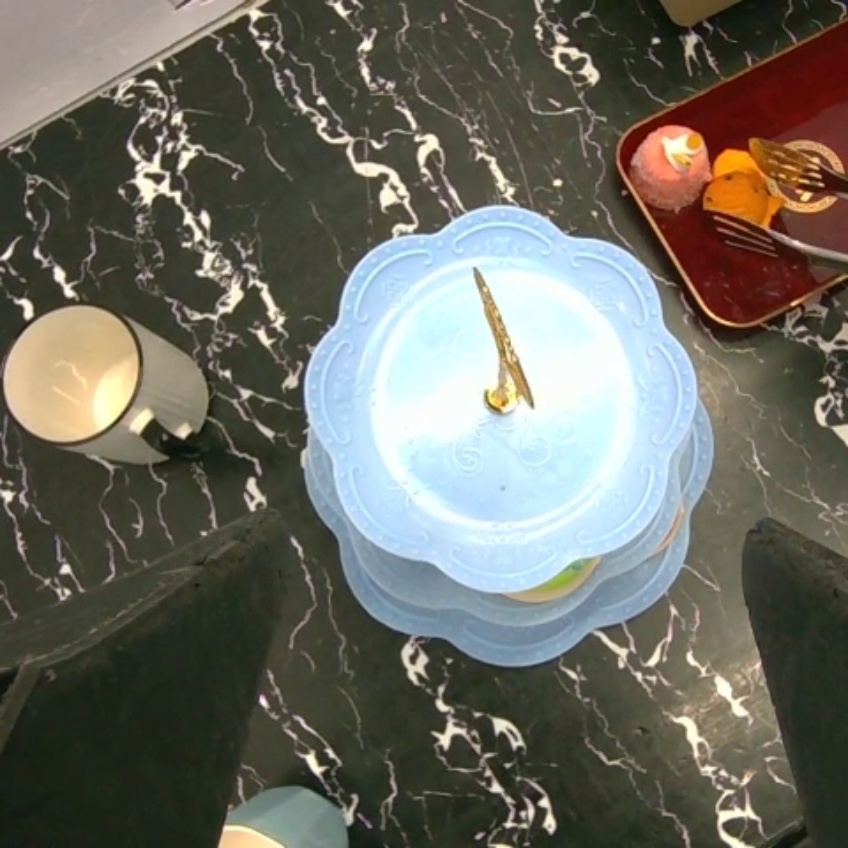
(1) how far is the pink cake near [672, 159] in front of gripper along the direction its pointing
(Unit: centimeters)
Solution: Approximately 38.9 cm.
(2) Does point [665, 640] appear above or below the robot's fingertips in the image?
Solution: Below.
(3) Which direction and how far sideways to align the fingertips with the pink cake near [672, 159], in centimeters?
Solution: 10.2 cm right.
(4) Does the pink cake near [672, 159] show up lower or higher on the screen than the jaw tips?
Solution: Higher.
